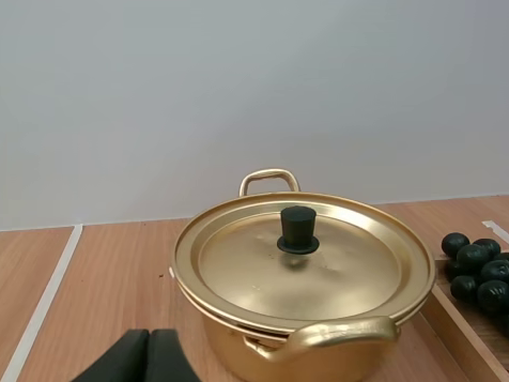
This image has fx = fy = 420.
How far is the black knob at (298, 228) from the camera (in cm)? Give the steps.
Actual size ~ 3.1 cm
Edge pixels: (298, 205), (298, 254)
Size in the image = 254 - 205 = 49 px
Depth = focal length * actual size / size in the image = 420 * 3.1 / 49 = 26.6 cm
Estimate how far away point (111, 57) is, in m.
0.404
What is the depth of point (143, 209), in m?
0.494
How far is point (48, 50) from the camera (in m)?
0.400
